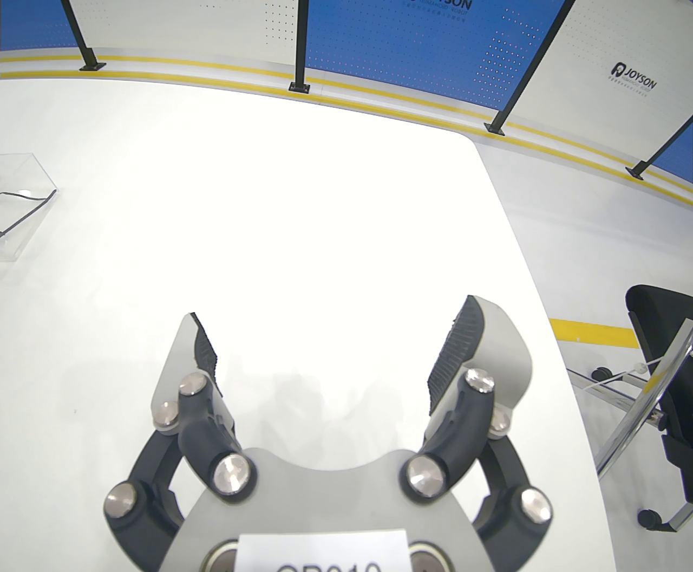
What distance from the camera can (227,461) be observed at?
0.057 metres

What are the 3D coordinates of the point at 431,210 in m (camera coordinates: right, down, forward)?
(0.120, -0.095, 0.331)

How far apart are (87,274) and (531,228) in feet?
6.097

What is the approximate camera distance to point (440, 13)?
4.448 feet

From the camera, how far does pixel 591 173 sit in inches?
78.43

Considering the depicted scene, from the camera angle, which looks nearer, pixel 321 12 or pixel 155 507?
pixel 155 507

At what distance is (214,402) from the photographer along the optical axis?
7.9 centimetres

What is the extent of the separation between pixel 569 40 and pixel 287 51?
178.5 cm

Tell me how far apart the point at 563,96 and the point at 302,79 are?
1.817m

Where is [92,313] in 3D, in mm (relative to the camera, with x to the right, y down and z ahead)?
(-188, 21, 194)

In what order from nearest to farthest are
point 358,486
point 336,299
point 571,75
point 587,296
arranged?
1. point 358,486
2. point 336,299
3. point 587,296
4. point 571,75

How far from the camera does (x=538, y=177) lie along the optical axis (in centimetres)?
176.4

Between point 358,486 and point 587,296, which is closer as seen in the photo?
point 358,486

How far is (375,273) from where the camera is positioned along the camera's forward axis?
10.25 inches

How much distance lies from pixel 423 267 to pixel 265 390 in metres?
0.191

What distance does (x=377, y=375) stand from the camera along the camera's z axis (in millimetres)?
201

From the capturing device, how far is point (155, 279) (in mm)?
220
